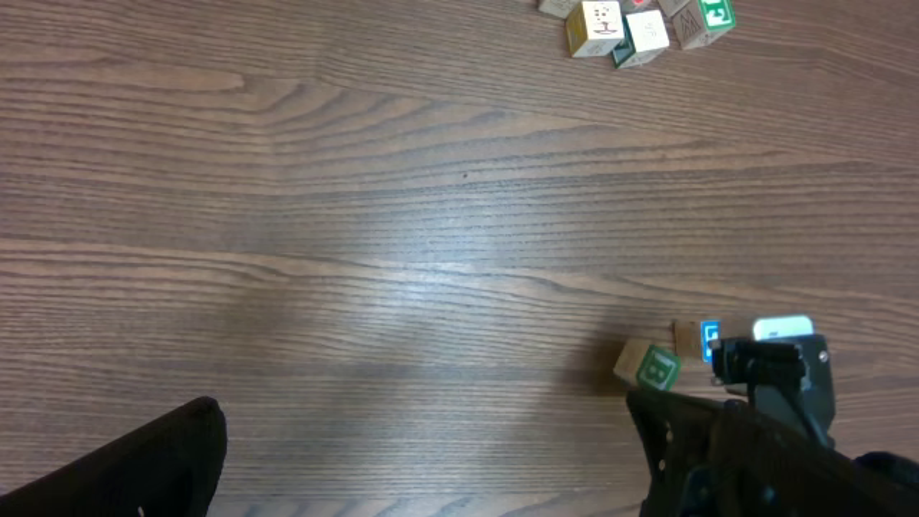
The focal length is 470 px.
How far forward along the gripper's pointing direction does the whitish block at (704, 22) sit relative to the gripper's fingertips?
33.8 centimeters
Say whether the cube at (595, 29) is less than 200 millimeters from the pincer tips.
no
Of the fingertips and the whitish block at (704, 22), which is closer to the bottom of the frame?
the fingertips
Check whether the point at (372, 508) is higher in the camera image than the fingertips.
no
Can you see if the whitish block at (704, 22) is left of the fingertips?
no
